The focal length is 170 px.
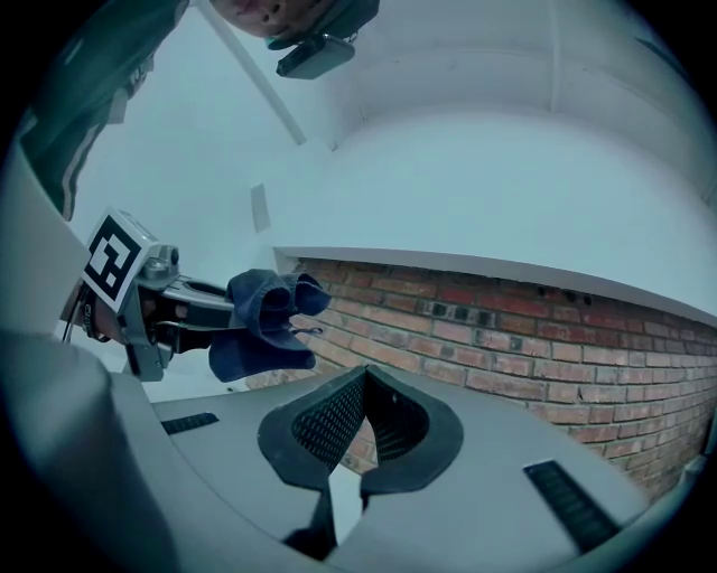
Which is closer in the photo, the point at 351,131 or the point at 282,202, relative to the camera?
the point at 282,202

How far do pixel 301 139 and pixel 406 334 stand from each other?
130.1cm

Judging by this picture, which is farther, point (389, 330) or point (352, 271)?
point (352, 271)

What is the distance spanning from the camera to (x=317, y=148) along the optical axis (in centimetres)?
98.1

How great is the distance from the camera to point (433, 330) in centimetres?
45.4

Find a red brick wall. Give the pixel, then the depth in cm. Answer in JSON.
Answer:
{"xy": [503, 326], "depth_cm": 37.5}

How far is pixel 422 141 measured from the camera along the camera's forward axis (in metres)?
0.69

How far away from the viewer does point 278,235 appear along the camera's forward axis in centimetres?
76.7

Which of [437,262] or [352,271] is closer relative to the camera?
[437,262]

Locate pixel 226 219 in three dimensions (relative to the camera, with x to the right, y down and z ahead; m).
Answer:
(-0.651, -0.320, 0.662)

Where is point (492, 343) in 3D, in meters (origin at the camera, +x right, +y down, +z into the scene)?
(0.345, 0.151, 0.371)

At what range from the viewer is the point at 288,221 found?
0.79 metres

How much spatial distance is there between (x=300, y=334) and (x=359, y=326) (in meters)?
0.25

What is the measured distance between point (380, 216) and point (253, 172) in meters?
0.77

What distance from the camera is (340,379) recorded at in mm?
86

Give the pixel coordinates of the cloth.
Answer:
[268,319]

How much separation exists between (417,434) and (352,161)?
1.11m

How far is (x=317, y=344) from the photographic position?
1.926 ft

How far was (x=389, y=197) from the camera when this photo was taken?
565 mm
